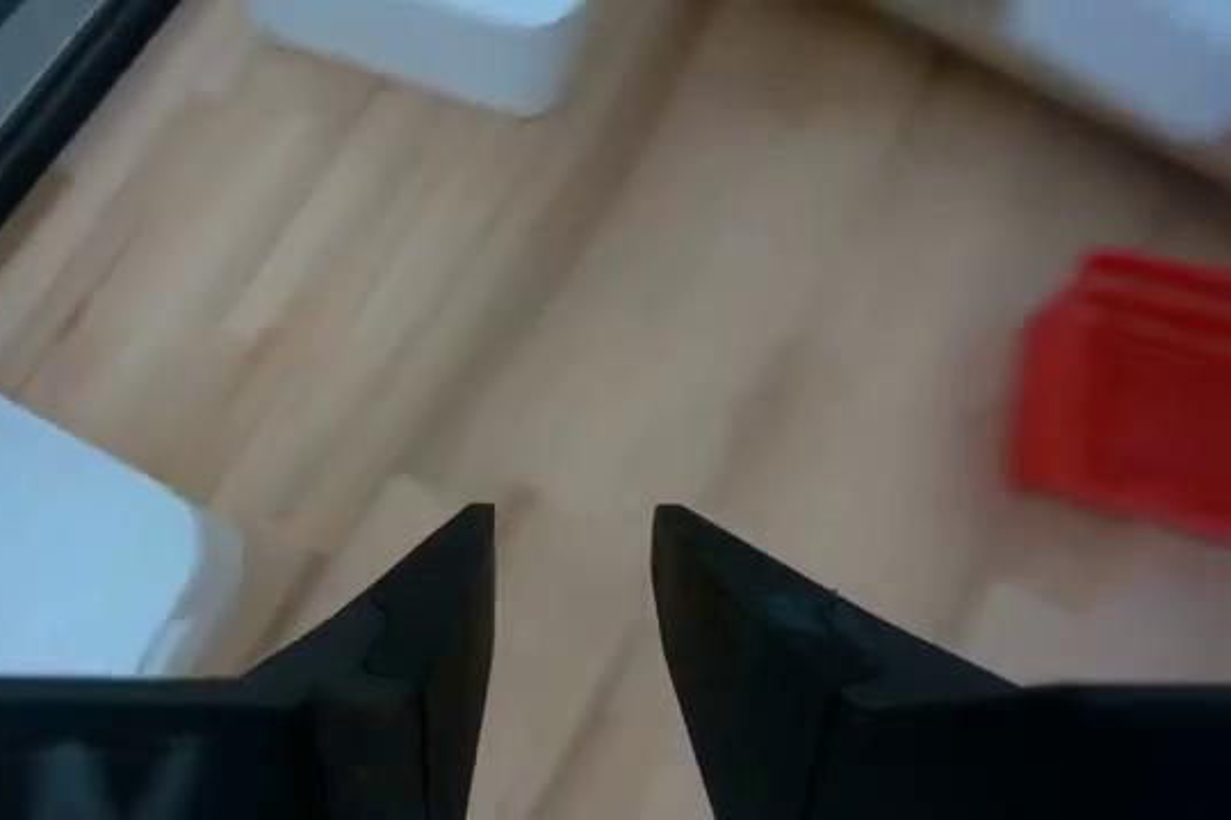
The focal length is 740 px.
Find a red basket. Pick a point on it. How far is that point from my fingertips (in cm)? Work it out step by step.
Where the fingertips would meet: at (586, 546), depth: about 11.0 cm
Red basket: at (1129, 420), depth: about 36.5 cm
Forward = object depth - fingertip depth = 36.5 - 11.0 = 25.5 cm
Right of the fingertips: about 29.6 cm
Down from the fingertips: about -1.7 cm
Distance = sqrt(forward^2 + right^2 + down^2) = sqrt(25.5^2 + 29.6^2 + (-1.7)^2) = 39.1 cm
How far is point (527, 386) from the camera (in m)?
0.370
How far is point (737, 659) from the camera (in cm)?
7.7
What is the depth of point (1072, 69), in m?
0.350
